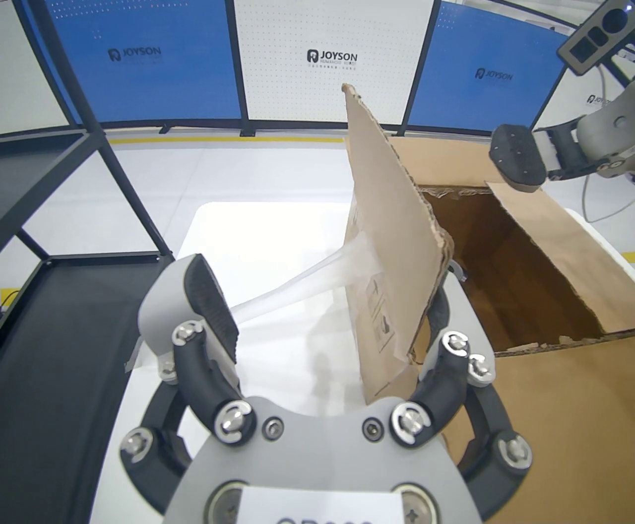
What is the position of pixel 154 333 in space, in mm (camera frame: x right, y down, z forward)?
(-63, 26, 85)

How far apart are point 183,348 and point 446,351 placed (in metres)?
0.09

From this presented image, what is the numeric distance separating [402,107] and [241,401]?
8.626ft

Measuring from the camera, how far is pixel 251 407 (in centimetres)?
6.1

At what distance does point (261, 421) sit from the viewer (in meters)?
0.06

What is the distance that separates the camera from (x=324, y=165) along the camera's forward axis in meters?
1.85

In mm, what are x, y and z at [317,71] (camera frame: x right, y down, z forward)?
(-43, -1530, 1840)

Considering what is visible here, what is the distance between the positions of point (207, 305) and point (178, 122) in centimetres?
257.3

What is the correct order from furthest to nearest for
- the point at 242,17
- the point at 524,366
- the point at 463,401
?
the point at 242,17 → the point at 524,366 → the point at 463,401

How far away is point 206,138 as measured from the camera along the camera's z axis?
2.04 m

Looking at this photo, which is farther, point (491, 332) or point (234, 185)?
point (234, 185)

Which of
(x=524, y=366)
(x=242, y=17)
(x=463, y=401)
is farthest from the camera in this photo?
(x=242, y=17)

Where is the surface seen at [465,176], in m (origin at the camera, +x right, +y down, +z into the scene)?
(0.205, -0.123, 0.334)

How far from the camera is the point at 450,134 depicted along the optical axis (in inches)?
91.96

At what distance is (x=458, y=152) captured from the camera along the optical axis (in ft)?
1.21

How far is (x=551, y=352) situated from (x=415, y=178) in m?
0.24

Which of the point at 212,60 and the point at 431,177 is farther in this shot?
the point at 212,60

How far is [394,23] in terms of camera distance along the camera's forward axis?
1650 millimetres

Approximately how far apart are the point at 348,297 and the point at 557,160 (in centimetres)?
27.8

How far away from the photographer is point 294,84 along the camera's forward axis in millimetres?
1889

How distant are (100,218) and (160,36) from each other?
1.38 metres

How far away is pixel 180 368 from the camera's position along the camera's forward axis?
2.93 inches

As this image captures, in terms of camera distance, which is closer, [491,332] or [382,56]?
[491,332]
